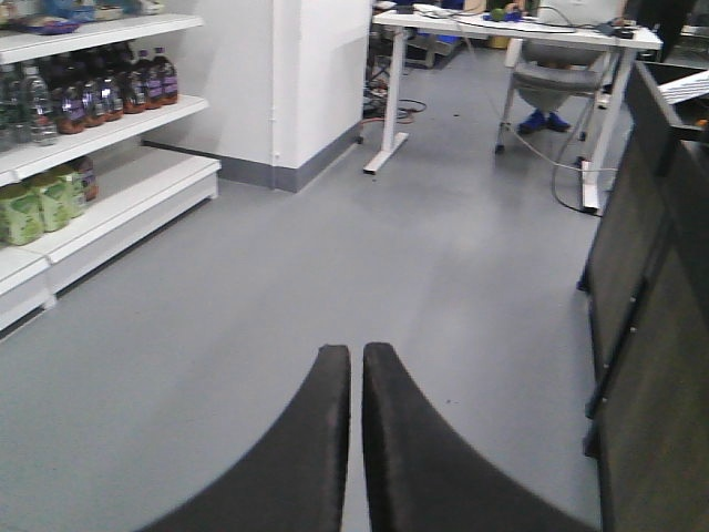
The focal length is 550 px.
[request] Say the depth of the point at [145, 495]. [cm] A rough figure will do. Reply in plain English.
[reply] Along the camera's viewing axis, the point at [145, 495] is 115 cm out.
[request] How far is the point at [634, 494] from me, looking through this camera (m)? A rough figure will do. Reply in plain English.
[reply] The camera sees the point at [634, 494] at a depth of 0.93 m.
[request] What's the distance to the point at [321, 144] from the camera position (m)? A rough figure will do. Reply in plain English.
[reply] In camera coordinates, the point at [321, 144] has a depth of 2.72 m.
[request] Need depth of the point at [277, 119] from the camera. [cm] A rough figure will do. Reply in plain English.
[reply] The depth of the point at [277, 119] is 241 cm.
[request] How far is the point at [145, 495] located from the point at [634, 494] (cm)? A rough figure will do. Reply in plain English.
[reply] The point at [145, 495] and the point at [634, 494] sit about 93 cm from each other.
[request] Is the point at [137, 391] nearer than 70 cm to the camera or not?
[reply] nope
